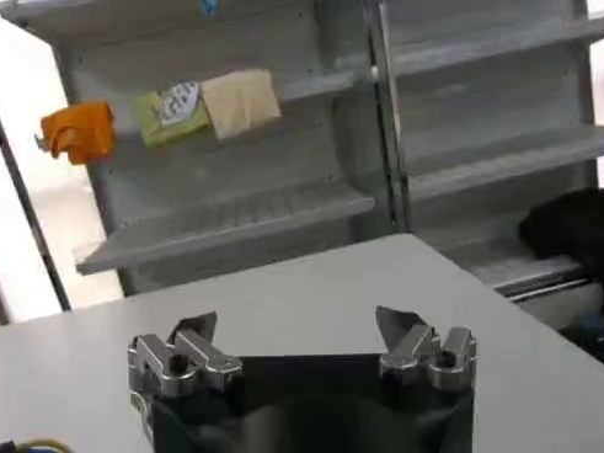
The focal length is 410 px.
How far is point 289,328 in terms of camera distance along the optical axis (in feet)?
1.56

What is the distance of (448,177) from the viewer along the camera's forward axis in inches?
51.60

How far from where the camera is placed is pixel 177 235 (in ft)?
4.11

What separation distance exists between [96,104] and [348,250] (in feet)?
2.79

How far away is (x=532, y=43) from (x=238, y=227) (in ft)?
3.39

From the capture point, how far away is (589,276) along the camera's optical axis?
48.89 inches

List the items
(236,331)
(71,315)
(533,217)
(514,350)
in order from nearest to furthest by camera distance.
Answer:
(514,350)
(236,331)
(71,315)
(533,217)

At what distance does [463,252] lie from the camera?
161.6 centimetres

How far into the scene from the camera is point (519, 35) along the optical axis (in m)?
1.23

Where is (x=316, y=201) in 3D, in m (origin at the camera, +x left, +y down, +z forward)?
(-0.046, -0.081, 1.320)

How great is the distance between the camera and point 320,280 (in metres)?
0.59

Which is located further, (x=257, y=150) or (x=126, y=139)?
(x=257, y=150)

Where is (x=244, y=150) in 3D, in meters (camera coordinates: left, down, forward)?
(0.217, -0.280, 1.516)

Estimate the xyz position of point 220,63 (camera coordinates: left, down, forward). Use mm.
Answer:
(293, -584, 1461)

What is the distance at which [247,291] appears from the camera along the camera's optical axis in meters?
0.60

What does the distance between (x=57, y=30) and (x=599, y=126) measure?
1907 mm

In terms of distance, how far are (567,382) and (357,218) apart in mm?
1228

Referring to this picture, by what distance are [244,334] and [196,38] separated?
1.27 meters

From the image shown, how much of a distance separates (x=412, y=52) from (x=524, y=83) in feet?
1.51

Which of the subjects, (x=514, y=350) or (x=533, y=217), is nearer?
(x=514, y=350)

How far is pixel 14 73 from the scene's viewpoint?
1554mm

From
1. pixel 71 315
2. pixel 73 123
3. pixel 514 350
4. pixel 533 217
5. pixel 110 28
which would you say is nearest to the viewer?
pixel 514 350
